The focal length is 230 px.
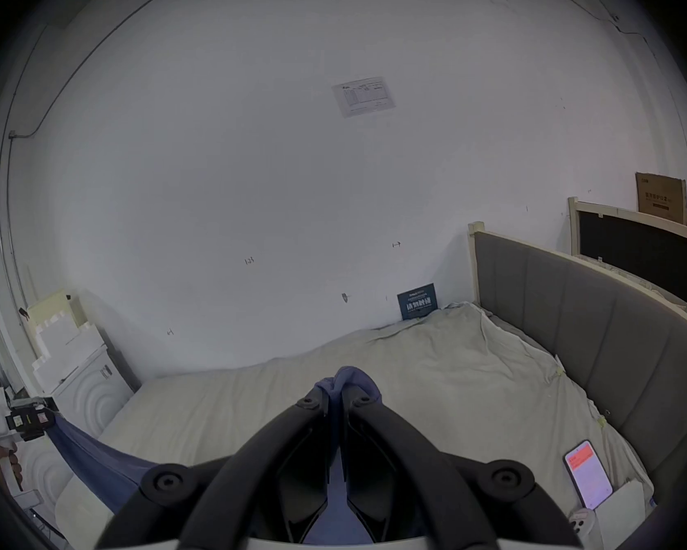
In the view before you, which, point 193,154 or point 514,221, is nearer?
point 193,154

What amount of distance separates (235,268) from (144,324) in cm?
75.5

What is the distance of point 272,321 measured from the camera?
1005mm

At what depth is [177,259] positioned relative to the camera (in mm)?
910

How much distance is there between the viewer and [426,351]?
0.741m

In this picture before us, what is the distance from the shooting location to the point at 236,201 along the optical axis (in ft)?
2.822

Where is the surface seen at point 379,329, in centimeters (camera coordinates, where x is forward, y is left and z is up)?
(99.6, -15.8, -23.9)

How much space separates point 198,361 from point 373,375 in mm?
968

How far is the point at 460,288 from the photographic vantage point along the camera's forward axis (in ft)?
3.281

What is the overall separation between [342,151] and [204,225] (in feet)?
2.146

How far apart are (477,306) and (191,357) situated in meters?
1.459

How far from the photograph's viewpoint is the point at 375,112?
0.784m

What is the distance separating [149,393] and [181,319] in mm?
540

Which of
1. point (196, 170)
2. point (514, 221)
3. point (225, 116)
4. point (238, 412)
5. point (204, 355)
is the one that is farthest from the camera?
point (204, 355)

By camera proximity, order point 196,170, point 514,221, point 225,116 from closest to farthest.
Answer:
point 225,116, point 196,170, point 514,221

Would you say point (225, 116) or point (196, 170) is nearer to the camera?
point (225, 116)

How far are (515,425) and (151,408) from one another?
1.443 metres

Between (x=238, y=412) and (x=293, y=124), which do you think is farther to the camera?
(x=293, y=124)

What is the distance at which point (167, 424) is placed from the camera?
65.0cm

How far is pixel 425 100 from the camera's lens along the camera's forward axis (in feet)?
2.517

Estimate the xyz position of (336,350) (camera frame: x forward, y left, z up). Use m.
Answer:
(0.933, 0.027, -0.315)

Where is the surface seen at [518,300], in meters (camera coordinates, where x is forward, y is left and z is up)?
(0.608, -0.561, -0.073)

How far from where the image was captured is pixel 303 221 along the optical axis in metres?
0.897
